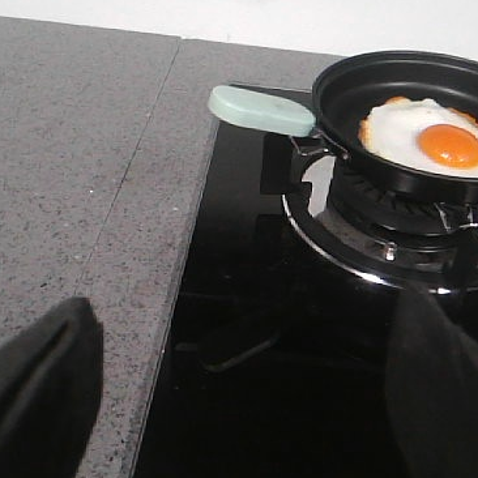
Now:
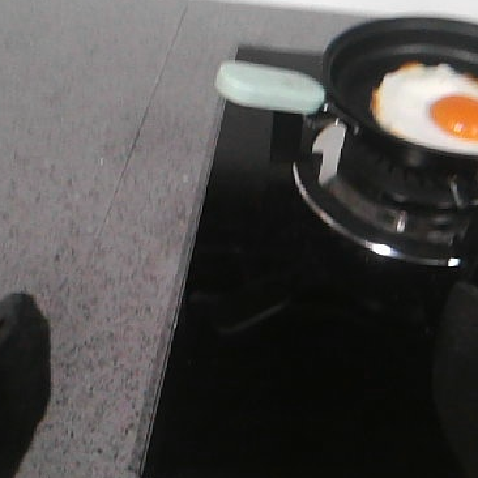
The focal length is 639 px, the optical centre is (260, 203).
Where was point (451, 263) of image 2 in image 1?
[440, 291]
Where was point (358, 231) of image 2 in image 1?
[347, 261]
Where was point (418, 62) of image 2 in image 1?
[405, 97]
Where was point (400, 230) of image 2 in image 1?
[389, 260]
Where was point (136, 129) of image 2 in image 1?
[127, 161]
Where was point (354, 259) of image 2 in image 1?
[344, 288]
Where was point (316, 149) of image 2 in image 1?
[306, 180]
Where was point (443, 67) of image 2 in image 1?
[429, 101]
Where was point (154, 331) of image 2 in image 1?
[142, 357]
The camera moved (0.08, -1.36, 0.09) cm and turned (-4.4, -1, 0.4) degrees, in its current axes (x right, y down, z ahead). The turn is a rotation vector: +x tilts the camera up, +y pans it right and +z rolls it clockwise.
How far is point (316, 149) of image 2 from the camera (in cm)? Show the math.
Match in image 1: (306, 180)
Lens distortion: small
Without the rotation = (306, 180) rotated by (4.4, 1, -0.4) degrees = (317, 130)
Shift in y = 130 − 149 = -19 px
Pixels from centre = 130 − 203 = -73 px
Depth = (focal length × move down − pixels from centre × move ahead) / shift = (639 × (-1.36) − (-73) × 0.09) / (-19) = (-869.04 − (-6.57)) / (-19) = -862.47 / (-19) = 45.4 cm
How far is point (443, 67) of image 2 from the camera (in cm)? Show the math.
Match in image 1: (429, 101)
Lens distortion: small
Without the rotation = (429, 101) rotated by (4.4, 1, -0.4) degrees = (443, 48)
Shift in y = 48 − 67 = -19 px
Pixels from centre = 48 − 203 = -155 px
Depth = (focal length × move down − pixels from centre × move ahead) / shift = (639 × (-1.36) − (-155) × 0.09) / (-19) = (-869.04 − (-13.95)) / (-19) = -855.09 / (-19) = 45.0 cm
